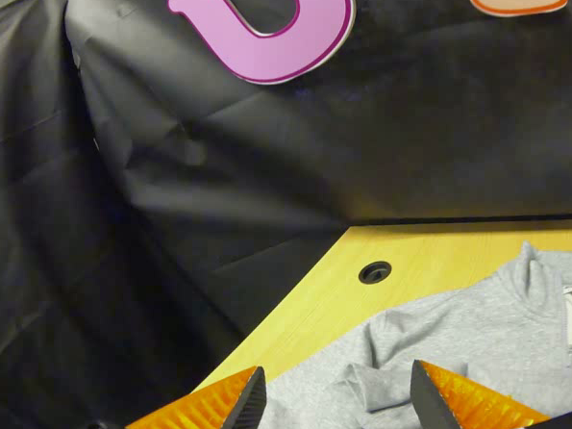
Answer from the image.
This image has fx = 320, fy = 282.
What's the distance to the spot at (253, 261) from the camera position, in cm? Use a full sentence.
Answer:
In this image, the depth of the spot at (253, 261) is roughly 64.4 centimetres.
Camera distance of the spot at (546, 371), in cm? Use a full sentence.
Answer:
In this image, the depth of the spot at (546, 371) is roughly 16.1 centimetres.
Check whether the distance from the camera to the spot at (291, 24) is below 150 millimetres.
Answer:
No
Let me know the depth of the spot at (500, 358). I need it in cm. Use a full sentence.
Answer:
The spot at (500, 358) lies at roughly 20.9 centimetres from the camera.
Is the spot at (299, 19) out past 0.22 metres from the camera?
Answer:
Yes
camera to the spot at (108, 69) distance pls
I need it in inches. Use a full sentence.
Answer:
The distance from the camera to the spot at (108, 69) is 18.2 inches.
